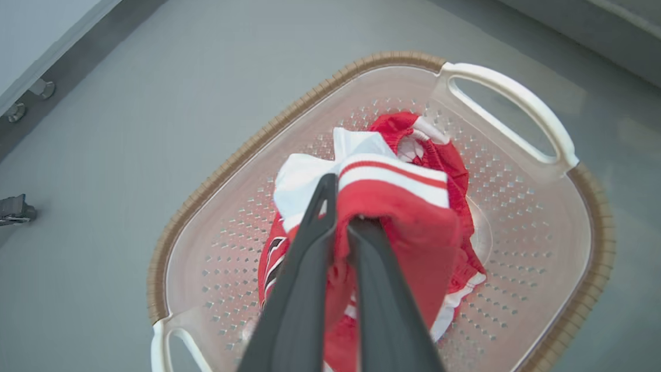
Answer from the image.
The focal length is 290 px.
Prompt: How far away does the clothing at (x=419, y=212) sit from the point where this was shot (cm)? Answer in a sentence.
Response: The distance between the lens and the clothing at (x=419, y=212) is 8.6 centimetres.

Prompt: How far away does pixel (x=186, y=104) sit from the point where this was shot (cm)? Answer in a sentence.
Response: The distance between the lens and pixel (x=186, y=104) is 44.5 centimetres.

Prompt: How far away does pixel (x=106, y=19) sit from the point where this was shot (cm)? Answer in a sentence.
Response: The distance between the lens and pixel (x=106, y=19) is 46.6 centimetres.

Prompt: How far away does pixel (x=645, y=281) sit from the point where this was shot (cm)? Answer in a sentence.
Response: The distance between the lens and pixel (x=645, y=281) is 28.7 centimetres.

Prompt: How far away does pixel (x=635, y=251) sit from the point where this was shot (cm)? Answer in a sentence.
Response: The distance between the lens and pixel (x=635, y=251) is 29.4 centimetres.

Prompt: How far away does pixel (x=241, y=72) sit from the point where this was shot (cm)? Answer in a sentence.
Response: The distance between the lens and pixel (x=241, y=72) is 44.1 centimetres.

